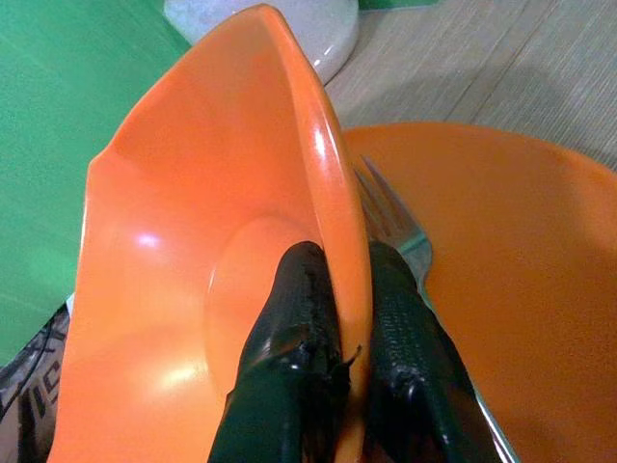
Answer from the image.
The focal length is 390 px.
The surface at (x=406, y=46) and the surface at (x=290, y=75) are one hundred eighty-two millimetres apart.
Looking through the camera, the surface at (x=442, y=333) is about sixty-three millimetres away.
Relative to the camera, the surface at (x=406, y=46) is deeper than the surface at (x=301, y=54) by one hundred fifty-one millimetres.
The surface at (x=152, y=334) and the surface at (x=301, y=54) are one hundred sixty millimetres apart.
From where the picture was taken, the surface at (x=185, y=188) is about one hundred seventy-nine millimetres away.
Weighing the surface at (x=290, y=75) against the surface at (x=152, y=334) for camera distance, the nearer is the surface at (x=290, y=75).
